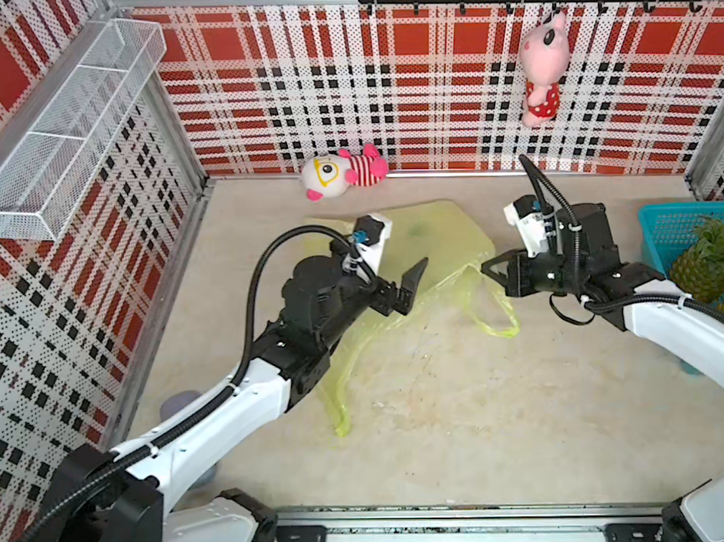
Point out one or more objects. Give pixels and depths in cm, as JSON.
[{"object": "pink hanging plush toy", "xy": [543, 51], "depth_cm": 91.8}, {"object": "white pink plush bird", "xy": [324, 176], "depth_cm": 114.1}, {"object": "white wire mesh shelf", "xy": [34, 190], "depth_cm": 70.2}]
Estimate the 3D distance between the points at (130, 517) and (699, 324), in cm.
54.3
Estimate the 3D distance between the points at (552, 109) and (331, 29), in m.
0.448
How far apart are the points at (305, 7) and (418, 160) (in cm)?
44.4
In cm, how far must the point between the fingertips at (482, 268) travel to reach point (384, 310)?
20.0
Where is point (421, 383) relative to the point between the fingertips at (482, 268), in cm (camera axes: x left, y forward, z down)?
9.9, 5.8, 20.6
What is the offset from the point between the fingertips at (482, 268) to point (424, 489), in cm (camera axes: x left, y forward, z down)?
9.3, -4.0, 34.1
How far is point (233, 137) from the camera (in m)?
1.192
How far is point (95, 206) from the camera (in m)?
0.905
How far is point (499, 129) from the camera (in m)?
1.213
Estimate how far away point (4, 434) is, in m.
0.706
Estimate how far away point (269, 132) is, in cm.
119.1
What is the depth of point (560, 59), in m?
0.949
